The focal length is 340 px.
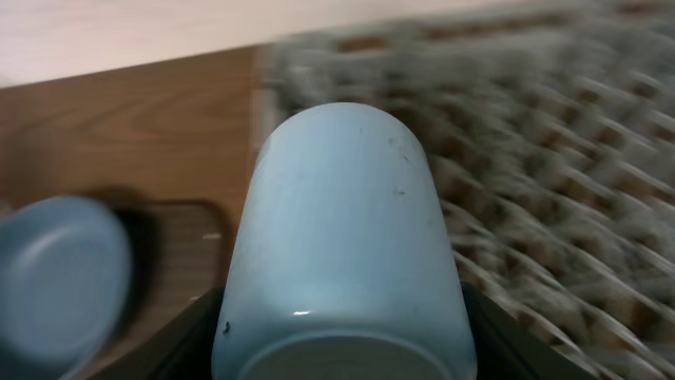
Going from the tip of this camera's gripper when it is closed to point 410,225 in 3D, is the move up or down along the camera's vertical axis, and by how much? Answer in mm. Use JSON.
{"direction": "up", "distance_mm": 26}

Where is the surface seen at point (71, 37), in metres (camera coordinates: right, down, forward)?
(-0.362, -0.207, 0.466)

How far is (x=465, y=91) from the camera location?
393 mm

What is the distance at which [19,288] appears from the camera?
1.295 feet

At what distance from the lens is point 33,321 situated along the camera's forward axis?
0.384 metres

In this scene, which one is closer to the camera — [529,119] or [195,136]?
[529,119]

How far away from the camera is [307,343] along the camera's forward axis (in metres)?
0.067

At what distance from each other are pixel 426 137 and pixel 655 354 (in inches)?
10.94

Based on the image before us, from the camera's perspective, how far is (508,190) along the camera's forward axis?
354 millimetres

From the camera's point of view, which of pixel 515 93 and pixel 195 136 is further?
pixel 195 136

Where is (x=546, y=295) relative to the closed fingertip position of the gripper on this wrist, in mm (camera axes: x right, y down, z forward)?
(197, 64, 220)

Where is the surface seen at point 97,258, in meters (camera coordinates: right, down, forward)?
(-0.281, 0.083, 0.402)

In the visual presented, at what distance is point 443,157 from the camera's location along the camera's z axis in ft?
1.251

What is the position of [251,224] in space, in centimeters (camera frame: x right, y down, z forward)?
(-2.2, 1.0, 9.1)

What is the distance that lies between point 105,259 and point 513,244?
1.478 feet

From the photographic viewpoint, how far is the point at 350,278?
0.228ft

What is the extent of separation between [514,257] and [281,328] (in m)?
0.325

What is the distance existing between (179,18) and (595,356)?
1.934 ft

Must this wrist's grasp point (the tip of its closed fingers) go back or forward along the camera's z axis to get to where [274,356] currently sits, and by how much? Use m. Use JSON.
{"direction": "back", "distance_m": 0.027}

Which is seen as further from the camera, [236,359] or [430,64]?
[430,64]

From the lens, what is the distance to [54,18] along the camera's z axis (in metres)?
0.439

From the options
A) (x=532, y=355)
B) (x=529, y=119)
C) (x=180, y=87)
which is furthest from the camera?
(x=180, y=87)

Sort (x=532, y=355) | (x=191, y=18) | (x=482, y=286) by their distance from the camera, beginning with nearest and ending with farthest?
1. (x=532, y=355)
2. (x=482, y=286)
3. (x=191, y=18)

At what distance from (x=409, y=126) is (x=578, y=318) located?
25.2 centimetres

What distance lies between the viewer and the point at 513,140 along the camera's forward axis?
372 mm

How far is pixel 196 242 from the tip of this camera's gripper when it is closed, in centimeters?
34.2

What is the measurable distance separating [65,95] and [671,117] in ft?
2.545
